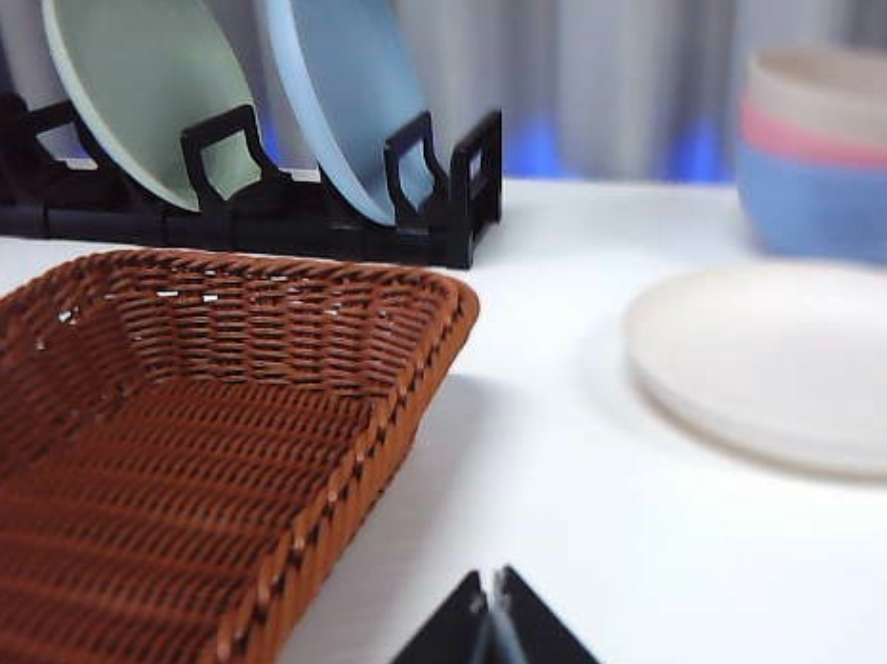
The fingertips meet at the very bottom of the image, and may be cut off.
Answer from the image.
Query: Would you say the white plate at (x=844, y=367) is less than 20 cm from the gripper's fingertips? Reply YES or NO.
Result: NO
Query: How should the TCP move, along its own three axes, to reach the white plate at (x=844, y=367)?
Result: 18.0 cm to the right, 5.9 cm down, 31.8 cm forward
